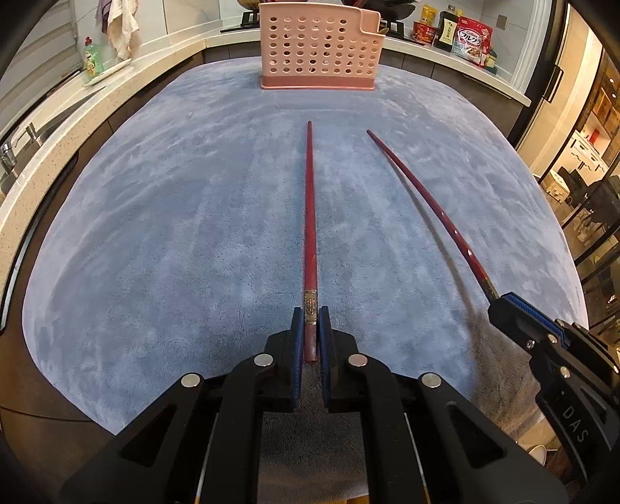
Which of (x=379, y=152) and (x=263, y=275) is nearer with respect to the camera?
(x=263, y=275)

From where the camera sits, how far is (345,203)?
0.590 ft

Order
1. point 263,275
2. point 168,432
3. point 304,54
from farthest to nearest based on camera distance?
point 304,54 → point 263,275 → point 168,432

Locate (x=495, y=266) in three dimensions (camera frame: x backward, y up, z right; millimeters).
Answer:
(-160, -13, 159)

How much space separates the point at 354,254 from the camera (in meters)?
0.157

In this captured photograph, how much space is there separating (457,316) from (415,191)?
11.4 centimetres

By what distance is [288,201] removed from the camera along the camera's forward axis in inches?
6.97

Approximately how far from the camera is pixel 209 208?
0.169 metres

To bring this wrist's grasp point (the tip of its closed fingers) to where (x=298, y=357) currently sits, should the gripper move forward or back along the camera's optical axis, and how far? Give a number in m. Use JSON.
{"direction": "back", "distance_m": 0.046}

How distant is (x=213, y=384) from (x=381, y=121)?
1.002 ft

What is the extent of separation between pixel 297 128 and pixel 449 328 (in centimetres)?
23.4

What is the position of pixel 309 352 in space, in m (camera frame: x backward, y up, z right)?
(-0.116, -0.052, 0.000)

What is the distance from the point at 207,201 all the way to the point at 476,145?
0.357 metres

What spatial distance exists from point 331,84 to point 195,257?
32.2 cm

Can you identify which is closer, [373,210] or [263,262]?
[263,262]

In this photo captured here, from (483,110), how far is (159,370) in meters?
1.185

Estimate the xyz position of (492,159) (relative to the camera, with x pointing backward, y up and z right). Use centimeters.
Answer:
(-25.1, 13.3, 26.2)

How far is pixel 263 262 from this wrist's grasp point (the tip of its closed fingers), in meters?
0.045

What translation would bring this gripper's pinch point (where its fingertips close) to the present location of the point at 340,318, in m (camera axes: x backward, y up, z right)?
(-0.004, -0.004, 0.017)

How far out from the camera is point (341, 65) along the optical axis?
274 mm

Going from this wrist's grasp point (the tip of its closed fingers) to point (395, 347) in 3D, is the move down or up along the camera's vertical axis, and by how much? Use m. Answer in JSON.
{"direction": "down", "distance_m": 0.022}

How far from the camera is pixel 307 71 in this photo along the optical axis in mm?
277

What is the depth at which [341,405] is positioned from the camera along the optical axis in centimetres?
6.6

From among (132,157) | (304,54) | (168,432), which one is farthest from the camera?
(304,54)

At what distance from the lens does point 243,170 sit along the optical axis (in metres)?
0.192

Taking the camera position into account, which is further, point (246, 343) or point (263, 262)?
point (263, 262)

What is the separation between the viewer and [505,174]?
237 millimetres
